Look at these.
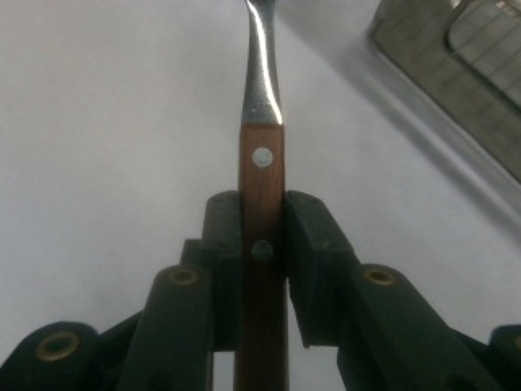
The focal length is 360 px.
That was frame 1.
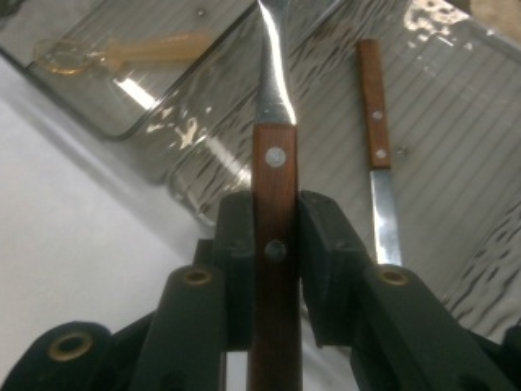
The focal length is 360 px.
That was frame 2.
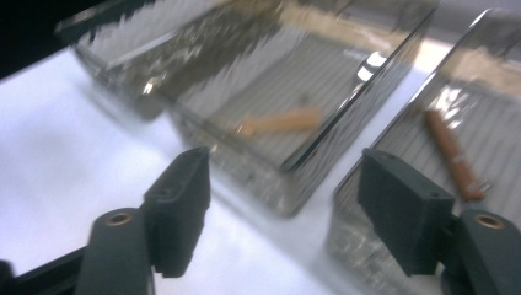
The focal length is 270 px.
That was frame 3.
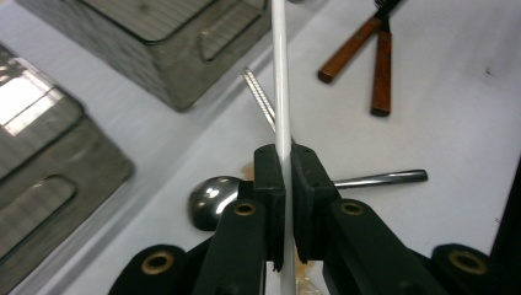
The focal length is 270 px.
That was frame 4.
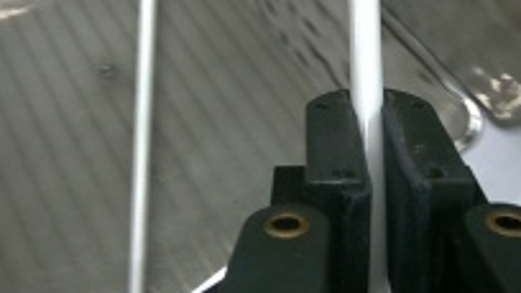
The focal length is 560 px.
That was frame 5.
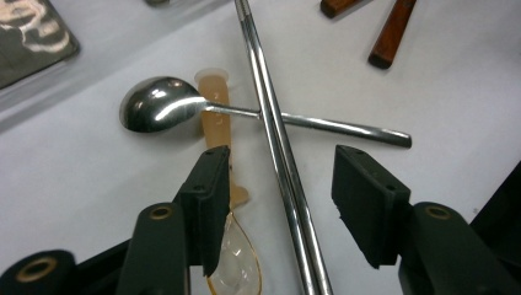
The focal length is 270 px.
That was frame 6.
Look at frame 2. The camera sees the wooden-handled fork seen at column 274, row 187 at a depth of 0.09 m.
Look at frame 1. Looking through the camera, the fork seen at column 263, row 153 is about 0.09 m away.
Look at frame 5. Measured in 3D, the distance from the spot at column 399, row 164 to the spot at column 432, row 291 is 0.02 m.
